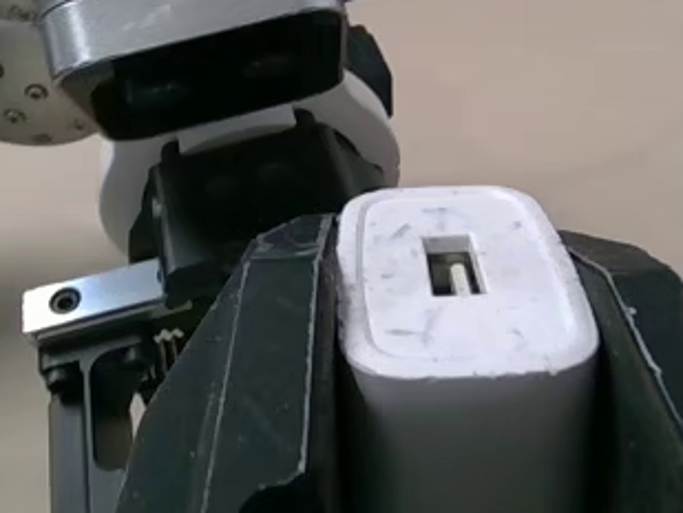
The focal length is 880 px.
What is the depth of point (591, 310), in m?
0.076
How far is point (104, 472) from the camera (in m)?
0.132
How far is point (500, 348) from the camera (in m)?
0.069
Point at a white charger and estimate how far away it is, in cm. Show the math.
Position in the image: (463, 310)
Opposite edges: (352, 437), (588, 425)
Span in the image = sqrt((588 - 352)^2 + (437 - 425)^2) = 236 px
Actual span: about 1.9 cm
Distance from the camera = focal length * actual span / span in the image = 880 * 1.9 / 236 = 7.1 cm
